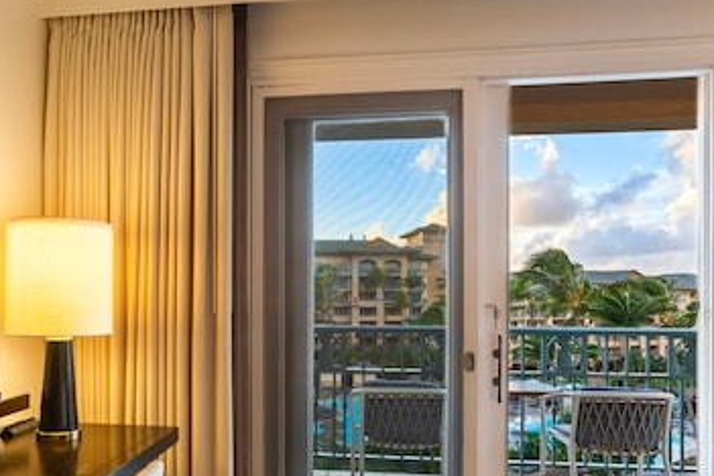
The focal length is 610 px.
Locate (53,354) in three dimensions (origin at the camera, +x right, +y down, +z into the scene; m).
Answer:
(-0.99, 0.38, 1.86)

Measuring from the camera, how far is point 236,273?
235cm

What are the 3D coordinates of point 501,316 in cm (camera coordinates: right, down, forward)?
(56, 32, 249)

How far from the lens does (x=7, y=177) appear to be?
6.94 feet

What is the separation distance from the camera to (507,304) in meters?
2.50

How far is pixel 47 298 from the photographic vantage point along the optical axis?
1.77m

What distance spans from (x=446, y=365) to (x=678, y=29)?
1.51 metres

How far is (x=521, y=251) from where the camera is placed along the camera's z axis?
12.1 feet

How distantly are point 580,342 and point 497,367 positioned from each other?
1.90 metres

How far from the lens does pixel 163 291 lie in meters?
2.29

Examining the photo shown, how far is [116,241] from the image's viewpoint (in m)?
2.30

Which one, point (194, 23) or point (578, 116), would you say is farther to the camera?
point (578, 116)

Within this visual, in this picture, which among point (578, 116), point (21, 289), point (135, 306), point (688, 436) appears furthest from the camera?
point (688, 436)

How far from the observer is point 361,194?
254 cm

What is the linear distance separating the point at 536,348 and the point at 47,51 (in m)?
3.29

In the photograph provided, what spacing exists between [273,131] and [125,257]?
2.59ft

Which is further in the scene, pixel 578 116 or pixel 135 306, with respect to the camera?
pixel 578 116

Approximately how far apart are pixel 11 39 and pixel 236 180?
3.15 ft

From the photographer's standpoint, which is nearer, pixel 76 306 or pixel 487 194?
pixel 76 306

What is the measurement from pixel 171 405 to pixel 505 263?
1.43m

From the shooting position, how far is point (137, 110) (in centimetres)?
236

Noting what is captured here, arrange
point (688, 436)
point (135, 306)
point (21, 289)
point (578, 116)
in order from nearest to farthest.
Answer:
point (21, 289)
point (135, 306)
point (578, 116)
point (688, 436)

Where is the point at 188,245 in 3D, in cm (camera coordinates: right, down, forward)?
(-66, 3, 230)
